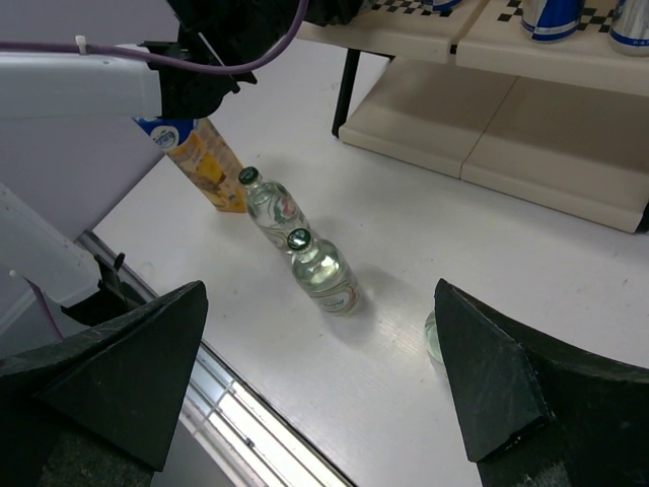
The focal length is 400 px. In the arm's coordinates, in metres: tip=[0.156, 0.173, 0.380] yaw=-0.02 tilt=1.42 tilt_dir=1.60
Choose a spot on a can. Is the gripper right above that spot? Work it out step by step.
Can: at (549, 20)
Going straight down, the gripper lands at: (430, 418)
Error right in the picture ≈ 0.169 m
Error up in the picture ≈ 0.299 m
Picture right, in the arm's axes = (cos(yaw), sin(yaw)) = (cos(-0.02), sin(-0.02)) = (1.000, -0.020)
Picture up, in the arm's axes = (-sin(yaw), cos(yaw)) = (0.020, 1.000)
Move = error right * picture right + error up * picture up = 0.169 * (1.000, -0.020) + 0.299 * (0.020, 1.000) = (0.175, 0.296) m
Target = tip + move = (0.156, 0.173) + (0.175, 0.296) = (0.331, 0.469) m
Length of the move = sqrt(0.175^2 + 0.296^2) = 0.344 m
Lined up (within 0.02 m)? 0.344 >= 0.02, so no
